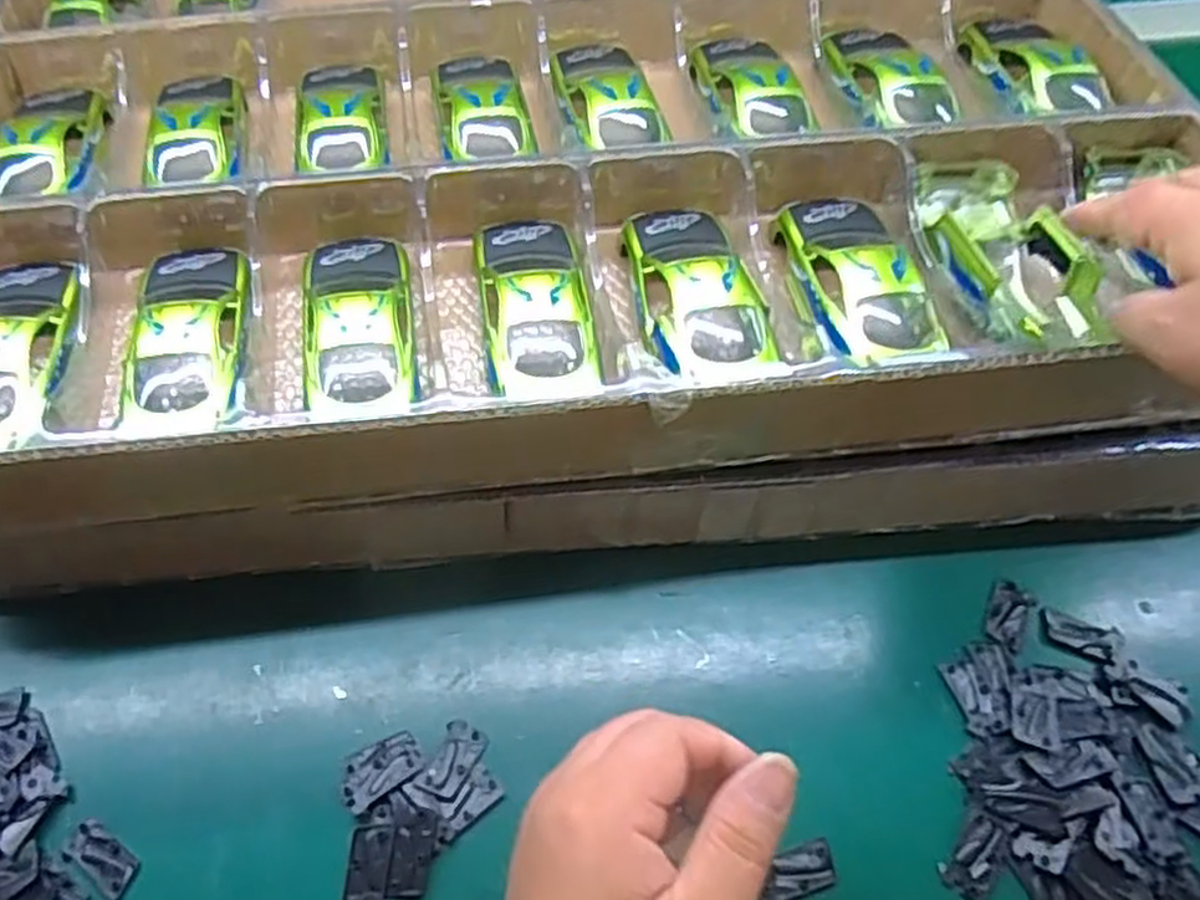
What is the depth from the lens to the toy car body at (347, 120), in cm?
50.2
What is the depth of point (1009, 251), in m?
0.42
